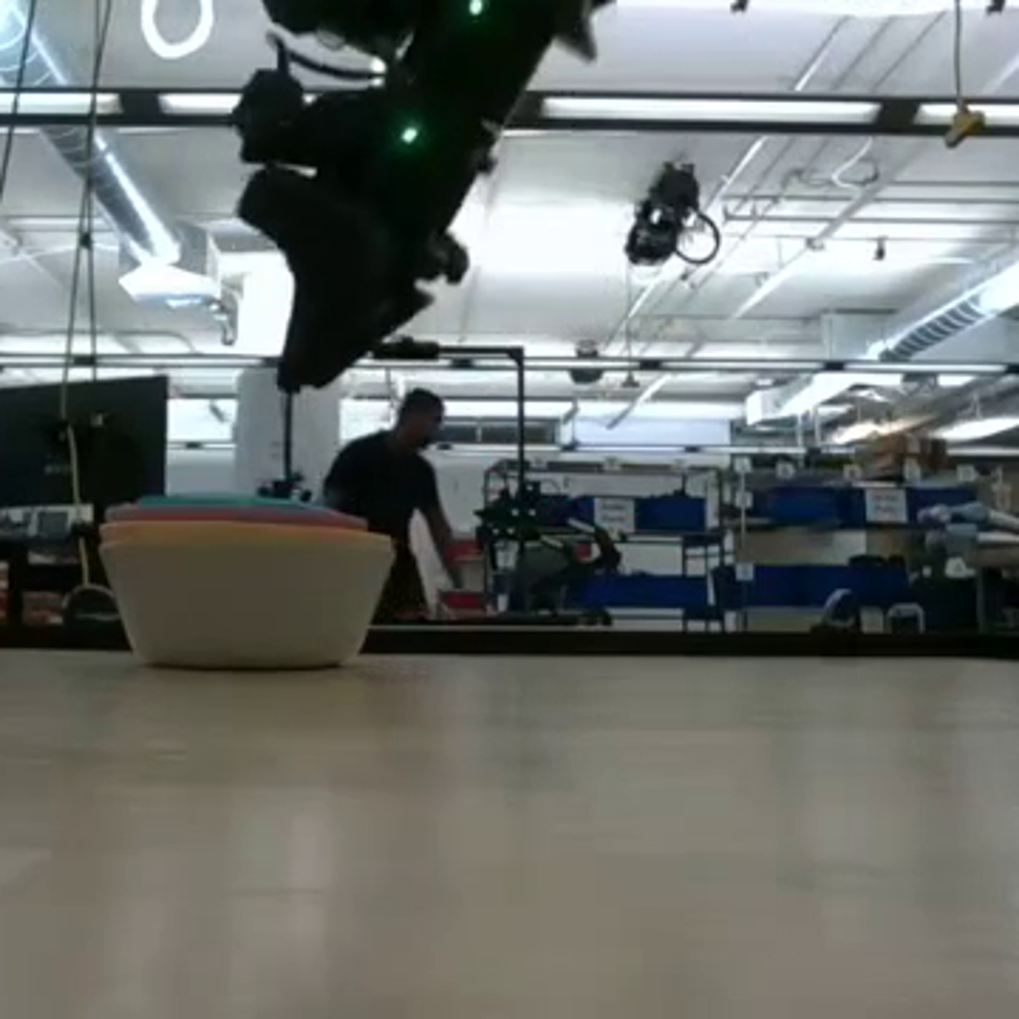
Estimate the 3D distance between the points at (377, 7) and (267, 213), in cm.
12.6
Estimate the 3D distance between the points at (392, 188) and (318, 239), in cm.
7.1
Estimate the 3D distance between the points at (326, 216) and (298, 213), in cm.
1.2
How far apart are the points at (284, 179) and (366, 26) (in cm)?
10.9
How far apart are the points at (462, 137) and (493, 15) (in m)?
0.050
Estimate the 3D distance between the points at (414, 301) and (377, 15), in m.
0.133
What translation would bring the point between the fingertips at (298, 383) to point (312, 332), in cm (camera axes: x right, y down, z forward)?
1.2, -1.9, -4.0
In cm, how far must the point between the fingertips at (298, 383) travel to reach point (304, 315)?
4.9
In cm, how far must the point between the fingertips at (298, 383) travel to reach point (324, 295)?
6.0
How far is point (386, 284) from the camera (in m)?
0.486
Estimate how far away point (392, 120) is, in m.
0.418
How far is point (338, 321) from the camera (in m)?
0.438
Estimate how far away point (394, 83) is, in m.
0.419
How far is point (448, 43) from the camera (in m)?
0.403
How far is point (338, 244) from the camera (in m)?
0.369
